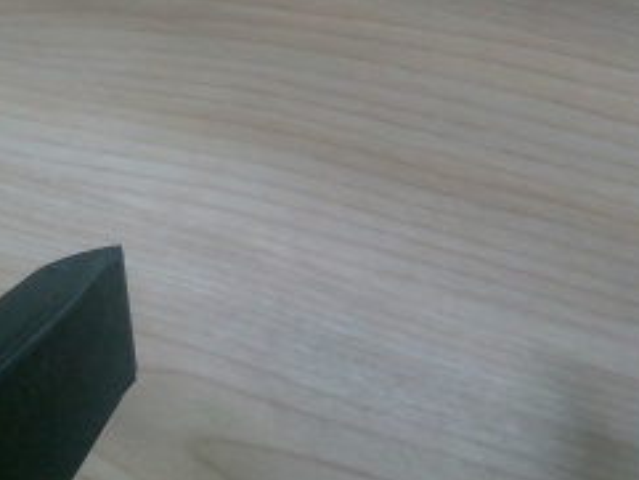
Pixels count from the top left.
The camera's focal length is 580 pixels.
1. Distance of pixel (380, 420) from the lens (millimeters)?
about 115 millimeters
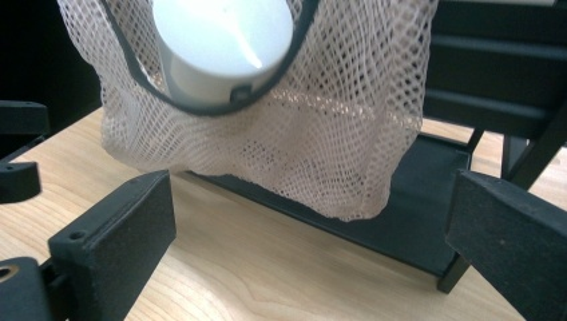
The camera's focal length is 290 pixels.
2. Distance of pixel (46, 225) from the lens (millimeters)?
about 350 millimeters
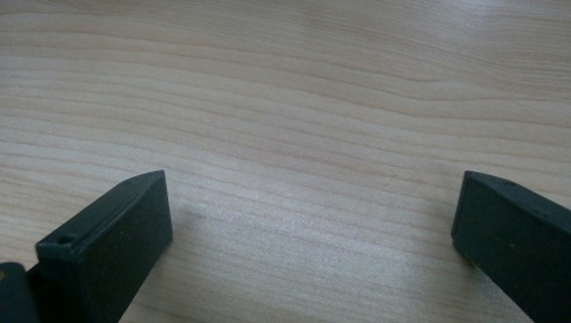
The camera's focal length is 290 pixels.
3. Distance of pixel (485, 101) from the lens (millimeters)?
about 116 millimeters
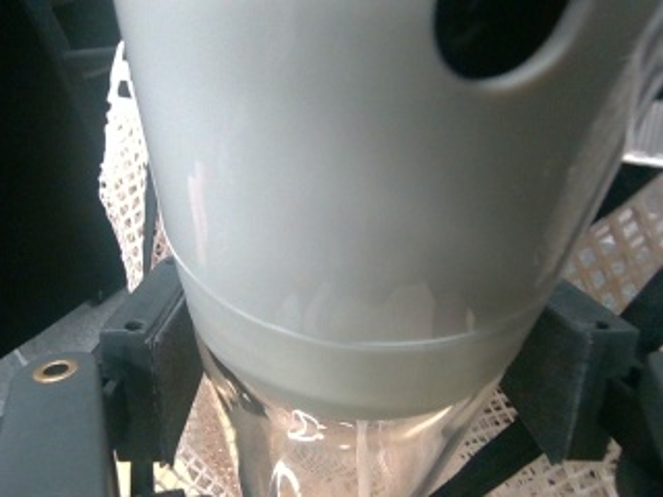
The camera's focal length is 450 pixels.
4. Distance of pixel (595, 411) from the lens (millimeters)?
about 76 millimeters
